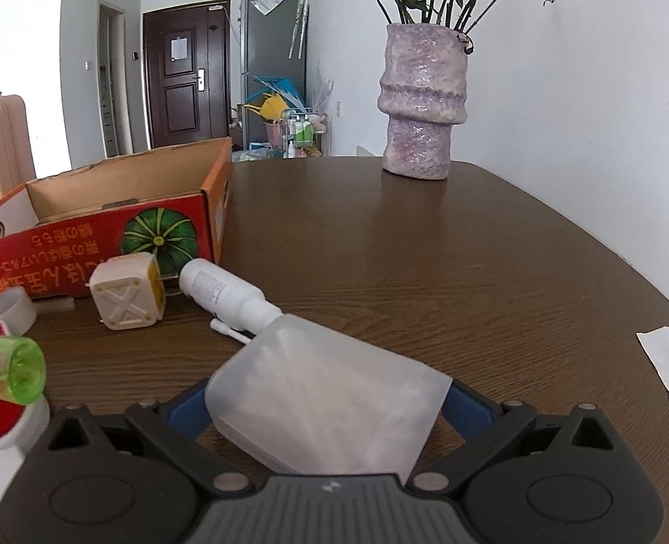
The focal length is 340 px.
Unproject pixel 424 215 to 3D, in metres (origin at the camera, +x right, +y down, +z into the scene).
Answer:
(0.102, -0.065, 0.378)

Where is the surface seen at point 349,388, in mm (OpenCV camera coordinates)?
(5, 40, 113)

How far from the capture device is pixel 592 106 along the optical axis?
346 mm

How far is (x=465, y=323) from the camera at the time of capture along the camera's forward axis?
8.63 inches

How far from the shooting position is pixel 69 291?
216 mm

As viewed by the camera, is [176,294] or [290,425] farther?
[176,294]

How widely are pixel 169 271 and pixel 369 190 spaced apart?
29.1 centimetres

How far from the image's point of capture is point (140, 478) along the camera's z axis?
47 millimetres

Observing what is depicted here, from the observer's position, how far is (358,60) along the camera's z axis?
135.1cm

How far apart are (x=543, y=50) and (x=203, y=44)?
15.062ft

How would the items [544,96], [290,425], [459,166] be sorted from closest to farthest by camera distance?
[290,425] < [544,96] < [459,166]

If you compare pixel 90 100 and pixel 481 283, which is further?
pixel 90 100

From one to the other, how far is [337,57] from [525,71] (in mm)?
1491

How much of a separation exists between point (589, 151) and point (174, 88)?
479.8 cm

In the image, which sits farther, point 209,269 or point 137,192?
point 137,192

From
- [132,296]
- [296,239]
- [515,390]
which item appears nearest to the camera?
[515,390]

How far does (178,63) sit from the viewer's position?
3.576m

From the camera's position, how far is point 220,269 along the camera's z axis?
0.212 metres

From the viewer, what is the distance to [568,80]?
37.5cm

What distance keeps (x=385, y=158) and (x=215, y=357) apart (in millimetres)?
442

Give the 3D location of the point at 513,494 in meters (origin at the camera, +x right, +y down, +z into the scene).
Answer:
(0.032, 0.038, 0.044)

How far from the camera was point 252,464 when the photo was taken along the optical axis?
0.419 ft

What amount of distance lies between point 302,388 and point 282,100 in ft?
8.725
